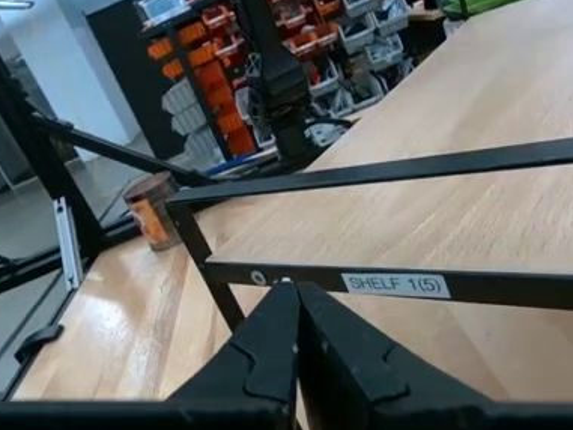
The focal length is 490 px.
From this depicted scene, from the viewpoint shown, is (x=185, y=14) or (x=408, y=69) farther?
(x=185, y=14)

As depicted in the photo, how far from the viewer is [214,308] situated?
496 millimetres

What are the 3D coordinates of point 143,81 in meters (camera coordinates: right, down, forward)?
(-1.438, -1.334, 4.770)

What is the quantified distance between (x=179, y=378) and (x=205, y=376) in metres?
0.377

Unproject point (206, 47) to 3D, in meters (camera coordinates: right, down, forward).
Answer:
(-0.514, -1.070, 3.072)

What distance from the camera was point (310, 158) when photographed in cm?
77.3

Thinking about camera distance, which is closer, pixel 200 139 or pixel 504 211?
pixel 504 211

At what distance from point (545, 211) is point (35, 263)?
34.89 inches

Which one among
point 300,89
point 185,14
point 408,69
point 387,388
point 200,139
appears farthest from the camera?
point 200,139

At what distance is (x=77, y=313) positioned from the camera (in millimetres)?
623

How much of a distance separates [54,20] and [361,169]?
19.382 feet

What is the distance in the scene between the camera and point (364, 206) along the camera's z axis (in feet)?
0.712

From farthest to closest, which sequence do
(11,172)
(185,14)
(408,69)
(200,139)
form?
1. (11,172)
2. (200,139)
3. (185,14)
4. (408,69)

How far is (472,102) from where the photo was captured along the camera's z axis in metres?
0.282

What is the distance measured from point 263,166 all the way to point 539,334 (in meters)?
0.565

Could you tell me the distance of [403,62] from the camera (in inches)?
100.57

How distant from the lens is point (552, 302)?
0.137 metres

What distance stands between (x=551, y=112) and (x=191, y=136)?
10.987 feet

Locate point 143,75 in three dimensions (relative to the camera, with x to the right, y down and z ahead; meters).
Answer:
(-1.429, -1.386, 4.740)

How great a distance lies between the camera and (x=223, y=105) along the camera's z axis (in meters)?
3.300

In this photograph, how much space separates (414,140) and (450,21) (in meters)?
0.443

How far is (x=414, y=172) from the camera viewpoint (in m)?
0.148

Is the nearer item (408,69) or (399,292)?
(399,292)
